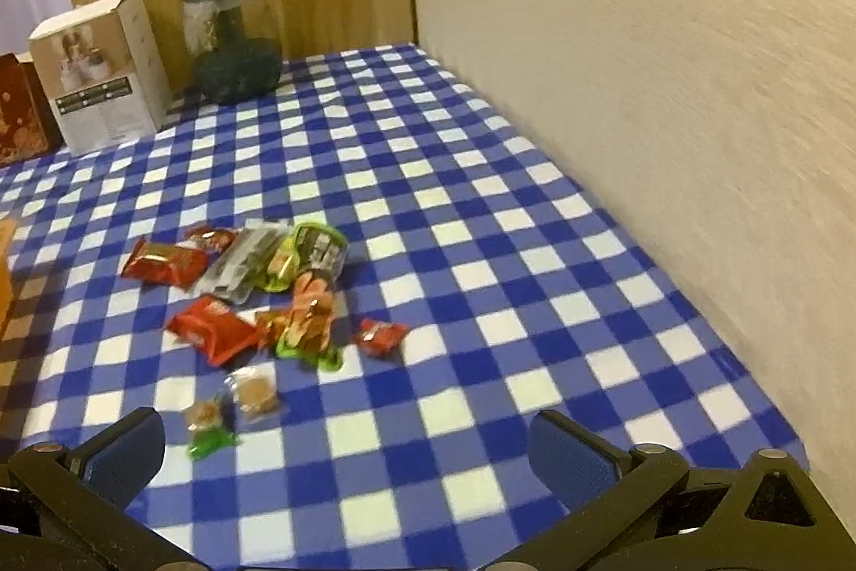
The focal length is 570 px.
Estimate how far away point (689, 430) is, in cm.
27.5
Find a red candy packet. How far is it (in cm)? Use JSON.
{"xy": [206, 323], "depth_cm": 37.2}
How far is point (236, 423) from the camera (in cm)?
33.3
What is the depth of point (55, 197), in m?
0.62
